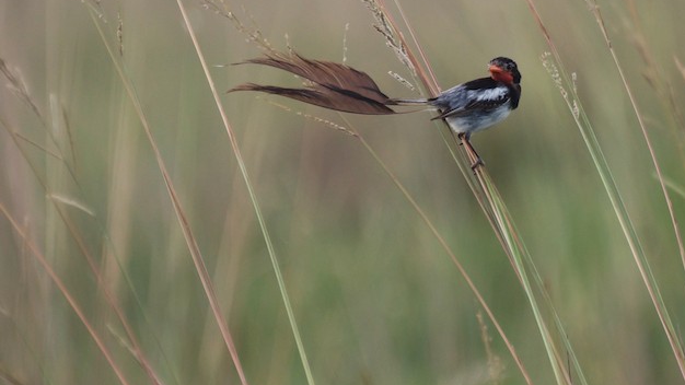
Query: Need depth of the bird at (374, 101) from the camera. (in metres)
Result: approximately 1.455 m
